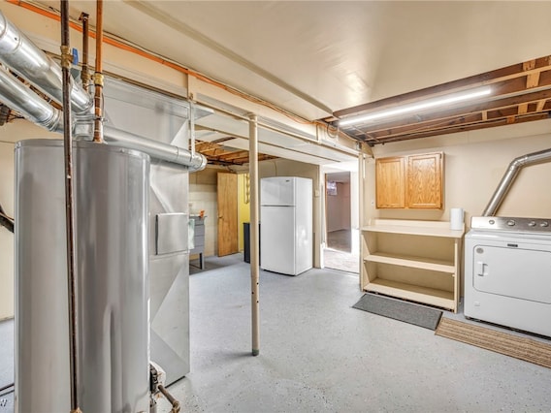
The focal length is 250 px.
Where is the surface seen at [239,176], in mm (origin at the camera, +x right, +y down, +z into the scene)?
(-1005, -802, 6658)

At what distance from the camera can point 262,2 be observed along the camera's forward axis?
115cm

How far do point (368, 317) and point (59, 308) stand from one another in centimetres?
317

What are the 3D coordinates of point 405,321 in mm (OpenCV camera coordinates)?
(1531, 1369, 3049)

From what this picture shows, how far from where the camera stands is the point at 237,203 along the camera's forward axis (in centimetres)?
660

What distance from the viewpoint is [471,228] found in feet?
11.5

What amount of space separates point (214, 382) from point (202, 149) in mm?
3534

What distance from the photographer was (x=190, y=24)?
129 cm

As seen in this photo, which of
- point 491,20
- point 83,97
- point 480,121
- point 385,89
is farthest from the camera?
point 480,121

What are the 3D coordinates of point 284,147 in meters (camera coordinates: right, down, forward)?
(0.12, -0.86, 3.65)

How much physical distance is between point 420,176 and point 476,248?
1236 mm

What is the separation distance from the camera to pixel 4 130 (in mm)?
2709

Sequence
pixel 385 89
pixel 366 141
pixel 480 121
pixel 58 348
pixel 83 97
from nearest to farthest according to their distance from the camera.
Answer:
pixel 58 348
pixel 83 97
pixel 385 89
pixel 480 121
pixel 366 141

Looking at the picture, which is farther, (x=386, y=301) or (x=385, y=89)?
(x=386, y=301)

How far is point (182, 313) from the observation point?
1950mm

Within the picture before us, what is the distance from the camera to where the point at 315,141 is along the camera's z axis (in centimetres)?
304

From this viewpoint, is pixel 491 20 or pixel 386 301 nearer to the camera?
pixel 491 20

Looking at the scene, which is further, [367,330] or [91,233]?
[367,330]

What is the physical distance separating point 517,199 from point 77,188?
4.57 m

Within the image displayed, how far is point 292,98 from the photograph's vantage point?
2.25 meters

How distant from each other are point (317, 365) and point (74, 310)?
2.06 metres

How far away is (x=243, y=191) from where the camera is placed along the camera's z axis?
6714mm

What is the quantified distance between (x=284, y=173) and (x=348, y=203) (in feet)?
25.9
